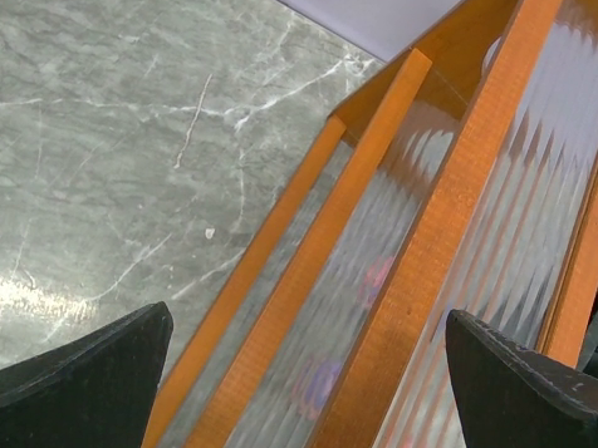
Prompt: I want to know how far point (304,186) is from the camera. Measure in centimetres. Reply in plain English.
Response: Seen from the camera, point (304,186) lies at a depth of 48.7 centimetres.

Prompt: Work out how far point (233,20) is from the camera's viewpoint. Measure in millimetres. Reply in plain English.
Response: In this image, the depth of point (233,20) is roughly 521 millimetres.

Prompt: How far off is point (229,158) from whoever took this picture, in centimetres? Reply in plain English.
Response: The camera sees point (229,158) at a depth of 48.6 centimetres.

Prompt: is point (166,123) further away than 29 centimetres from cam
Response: Yes

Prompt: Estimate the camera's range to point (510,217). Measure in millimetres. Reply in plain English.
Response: The z-distance from the camera to point (510,217) is 228 millimetres.

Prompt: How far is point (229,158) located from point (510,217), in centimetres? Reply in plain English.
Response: Going straight from point (229,158) to point (510,217) covers 31.3 centimetres.

